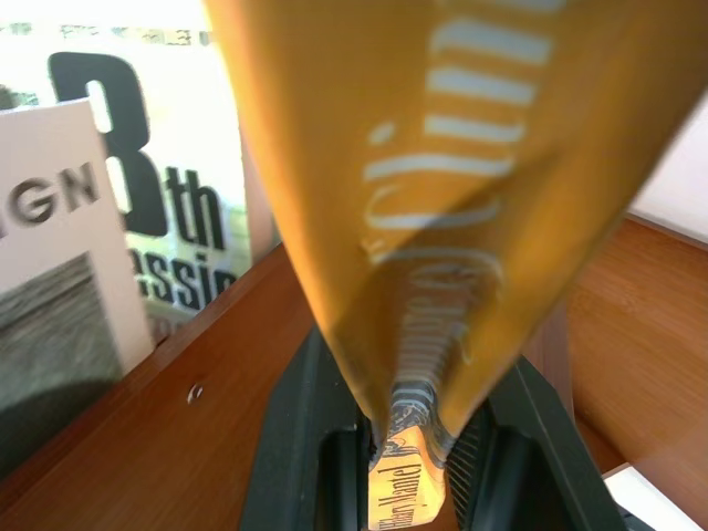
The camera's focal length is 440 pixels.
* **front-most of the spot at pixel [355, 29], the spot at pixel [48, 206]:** The spot at pixel [355, 29].
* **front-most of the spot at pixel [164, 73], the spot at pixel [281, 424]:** The spot at pixel [281, 424].
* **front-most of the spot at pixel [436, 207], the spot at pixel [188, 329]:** The spot at pixel [436, 207].
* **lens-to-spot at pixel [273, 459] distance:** 5.8 centimetres.
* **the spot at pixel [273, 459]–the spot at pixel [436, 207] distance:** 4.0 centimetres.
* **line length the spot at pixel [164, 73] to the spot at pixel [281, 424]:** 17.5 centimetres.
